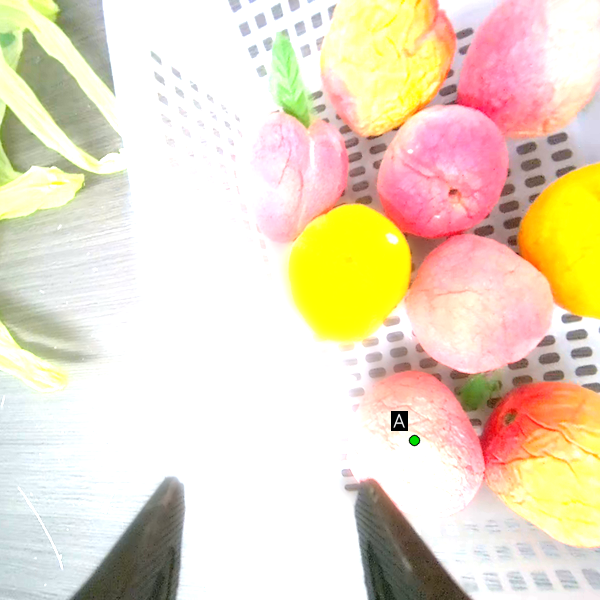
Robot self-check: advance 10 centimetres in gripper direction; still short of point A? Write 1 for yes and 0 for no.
0
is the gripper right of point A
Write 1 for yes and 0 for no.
0
